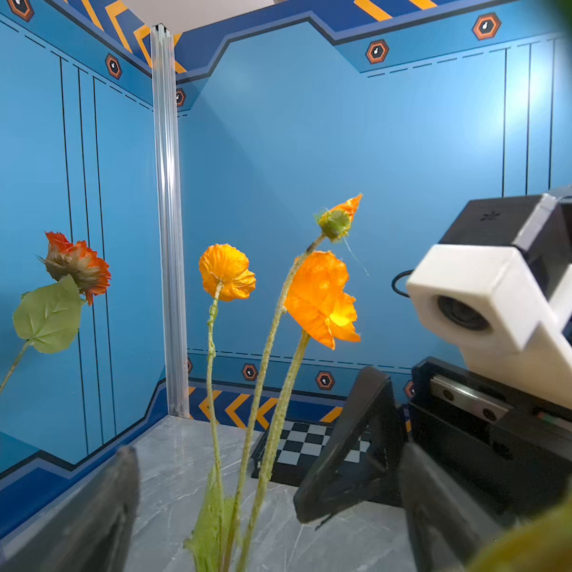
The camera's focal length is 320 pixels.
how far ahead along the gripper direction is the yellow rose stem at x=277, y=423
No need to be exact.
About 0.08 m
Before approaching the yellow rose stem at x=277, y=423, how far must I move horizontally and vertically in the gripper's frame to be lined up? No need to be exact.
Right 0.01 m and down 0.07 m
